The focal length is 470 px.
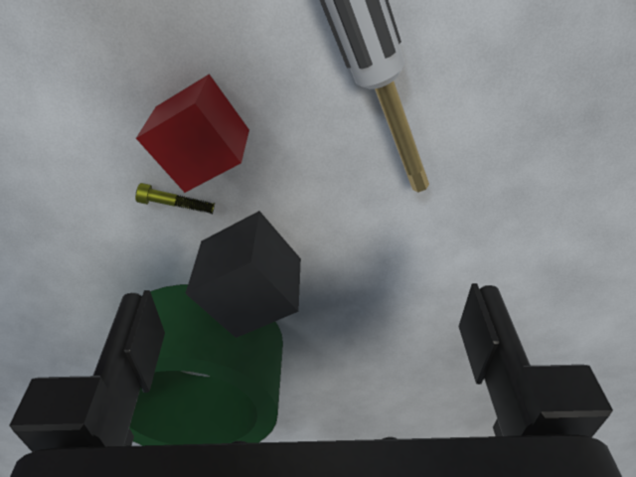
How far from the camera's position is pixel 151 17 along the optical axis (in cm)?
17.1

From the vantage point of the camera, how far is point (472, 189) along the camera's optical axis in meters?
0.22

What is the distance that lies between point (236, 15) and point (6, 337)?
0.802ft

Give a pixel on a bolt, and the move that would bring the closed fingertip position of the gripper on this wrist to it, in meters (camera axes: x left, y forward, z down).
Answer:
(170, 199), offset (0.065, 0.058, -0.041)

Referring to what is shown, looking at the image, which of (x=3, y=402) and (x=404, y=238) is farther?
(x=3, y=402)

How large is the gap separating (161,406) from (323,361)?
103 mm

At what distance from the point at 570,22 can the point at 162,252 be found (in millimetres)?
206

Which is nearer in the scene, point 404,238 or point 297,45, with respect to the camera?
point 297,45

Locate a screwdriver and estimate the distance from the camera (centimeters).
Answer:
[377,68], 16.3 centimeters

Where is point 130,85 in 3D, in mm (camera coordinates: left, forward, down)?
(75, 188, -61)

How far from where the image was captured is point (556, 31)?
0.17 meters

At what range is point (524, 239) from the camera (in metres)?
0.24

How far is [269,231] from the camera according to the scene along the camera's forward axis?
227mm

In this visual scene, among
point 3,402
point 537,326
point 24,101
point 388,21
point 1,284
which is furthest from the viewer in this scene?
point 3,402

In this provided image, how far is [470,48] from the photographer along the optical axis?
17.8cm

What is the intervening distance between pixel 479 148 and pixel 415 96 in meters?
0.04

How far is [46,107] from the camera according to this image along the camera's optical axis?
0.19m

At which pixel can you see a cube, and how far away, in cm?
[245,275], 20.4 cm

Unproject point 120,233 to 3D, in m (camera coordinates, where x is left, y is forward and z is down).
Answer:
(0.099, 0.236, -0.003)

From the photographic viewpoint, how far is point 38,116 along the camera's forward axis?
196 millimetres
